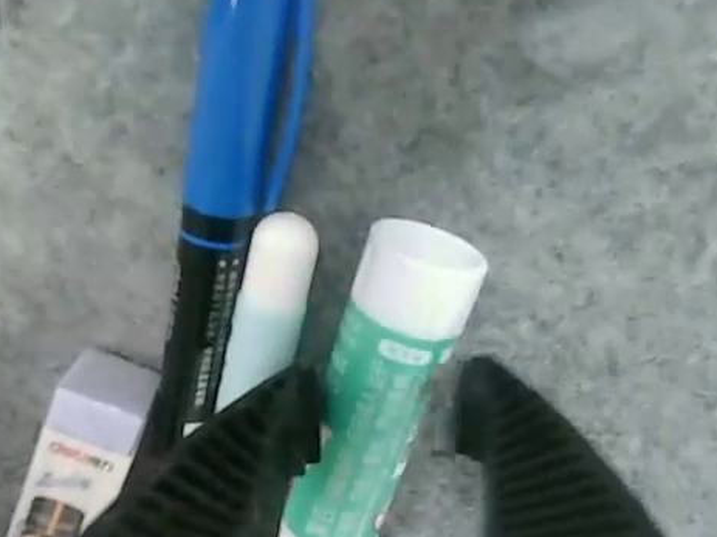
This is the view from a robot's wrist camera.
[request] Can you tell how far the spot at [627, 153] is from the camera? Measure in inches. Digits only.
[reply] 4.3
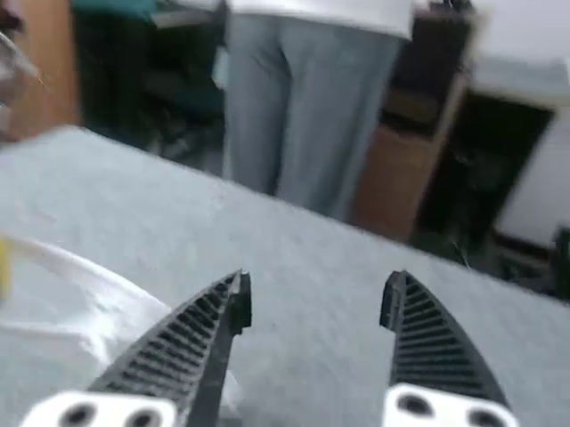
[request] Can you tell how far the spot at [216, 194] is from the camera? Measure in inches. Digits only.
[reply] 22.2
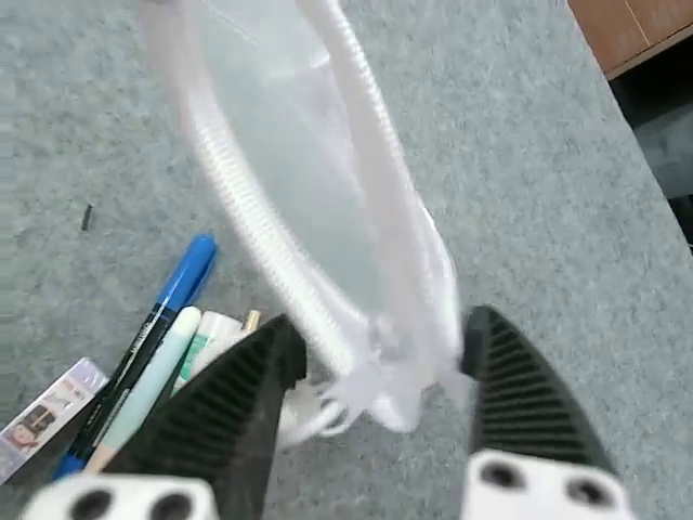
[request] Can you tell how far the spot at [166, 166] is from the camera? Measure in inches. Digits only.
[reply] 9.7
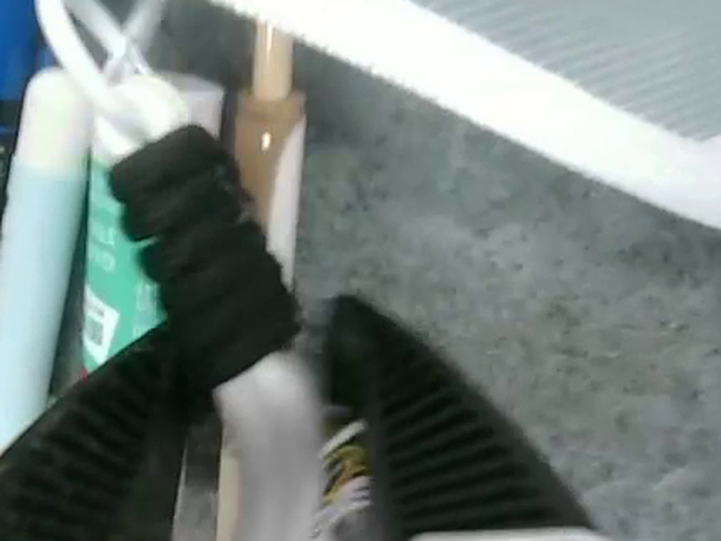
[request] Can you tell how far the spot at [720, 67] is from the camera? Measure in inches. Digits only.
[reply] 4.9
